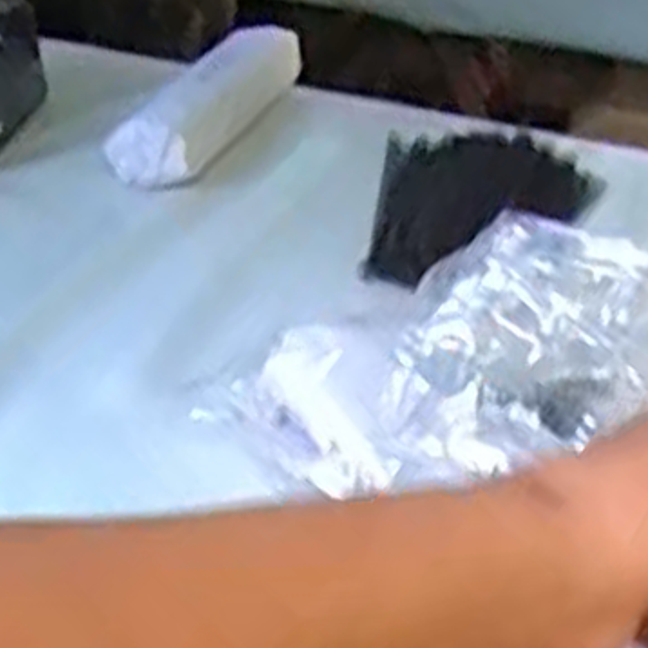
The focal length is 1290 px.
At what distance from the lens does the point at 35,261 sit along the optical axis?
3.304ft

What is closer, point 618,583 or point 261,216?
point 618,583

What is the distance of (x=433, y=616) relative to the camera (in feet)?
0.923

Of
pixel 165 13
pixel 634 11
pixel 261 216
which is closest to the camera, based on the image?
pixel 261 216

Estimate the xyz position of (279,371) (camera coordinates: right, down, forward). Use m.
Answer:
(-0.026, 0.029, 0.769)

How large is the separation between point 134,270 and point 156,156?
0.356ft

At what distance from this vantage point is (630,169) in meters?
1.216

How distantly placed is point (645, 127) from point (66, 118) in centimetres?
152.7

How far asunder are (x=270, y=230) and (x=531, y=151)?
26.1 centimetres

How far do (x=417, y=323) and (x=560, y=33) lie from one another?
1.742m

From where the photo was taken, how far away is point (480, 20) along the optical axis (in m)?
2.360

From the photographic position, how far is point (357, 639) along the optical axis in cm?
27.4

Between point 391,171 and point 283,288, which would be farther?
point 391,171

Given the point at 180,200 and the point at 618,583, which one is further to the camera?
the point at 180,200

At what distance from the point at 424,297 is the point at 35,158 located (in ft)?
1.641

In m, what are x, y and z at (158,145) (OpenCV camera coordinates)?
(-0.137, -0.146, 1.075)

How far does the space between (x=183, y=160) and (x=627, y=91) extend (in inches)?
62.52

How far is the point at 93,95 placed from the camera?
131.9 cm

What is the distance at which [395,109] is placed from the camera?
1242 millimetres

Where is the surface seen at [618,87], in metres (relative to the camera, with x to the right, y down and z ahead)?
(0.556, -0.444, 2.509)

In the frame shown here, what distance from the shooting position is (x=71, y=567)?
255 mm

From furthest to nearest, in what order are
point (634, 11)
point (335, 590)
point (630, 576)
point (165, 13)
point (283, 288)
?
point (634, 11) > point (165, 13) > point (283, 288) > point (630, 576) > point (335, 590)

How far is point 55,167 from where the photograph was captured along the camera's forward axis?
3.720ft
